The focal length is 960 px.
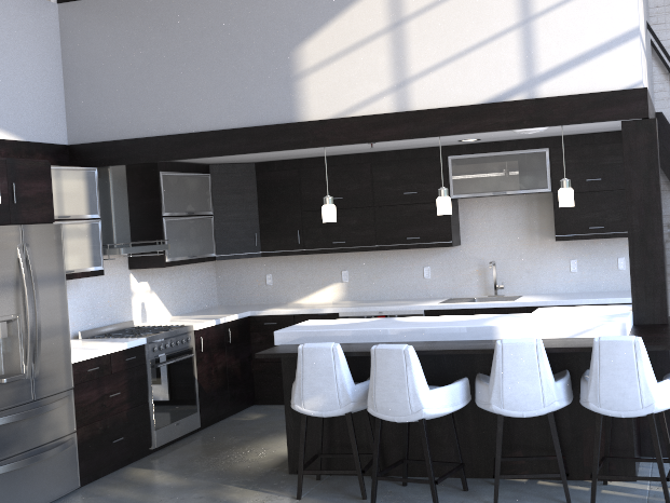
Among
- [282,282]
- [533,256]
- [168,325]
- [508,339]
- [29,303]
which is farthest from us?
[282,282]

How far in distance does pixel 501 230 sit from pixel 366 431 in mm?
3168

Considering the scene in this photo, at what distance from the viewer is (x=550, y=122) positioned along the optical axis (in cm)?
624

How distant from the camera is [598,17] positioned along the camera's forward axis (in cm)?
613

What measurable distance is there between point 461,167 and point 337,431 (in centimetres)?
314

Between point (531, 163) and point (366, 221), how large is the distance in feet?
5.29

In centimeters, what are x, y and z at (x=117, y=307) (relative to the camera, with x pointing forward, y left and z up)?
(813, 182, -46)

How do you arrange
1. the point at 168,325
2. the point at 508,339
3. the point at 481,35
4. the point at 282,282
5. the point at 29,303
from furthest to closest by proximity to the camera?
the point at 282,282, the point at 168,325, the point at 481,35, the point at 29,303, the point at 508,339

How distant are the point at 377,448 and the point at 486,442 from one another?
0.80 metres

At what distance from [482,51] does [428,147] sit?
230cm

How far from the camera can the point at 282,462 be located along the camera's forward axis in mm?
6764

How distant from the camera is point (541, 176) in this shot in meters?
8.27

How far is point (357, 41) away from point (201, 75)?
124 centimetres

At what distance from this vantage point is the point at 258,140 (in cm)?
698

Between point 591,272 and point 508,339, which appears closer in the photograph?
point 508,339

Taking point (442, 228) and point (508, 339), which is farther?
point (442, 228)

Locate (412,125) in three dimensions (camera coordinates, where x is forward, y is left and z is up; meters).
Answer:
(6.57, -0.54, 0.87)

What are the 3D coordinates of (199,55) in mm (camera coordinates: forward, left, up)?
(7143, 1007, 1455)

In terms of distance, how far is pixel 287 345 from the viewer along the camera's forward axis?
6.31 m

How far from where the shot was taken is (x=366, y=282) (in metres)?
9.24

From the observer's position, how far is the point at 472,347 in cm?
564

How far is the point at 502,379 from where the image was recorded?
17.5 ft

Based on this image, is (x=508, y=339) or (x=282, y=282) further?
(x=282, y=282)
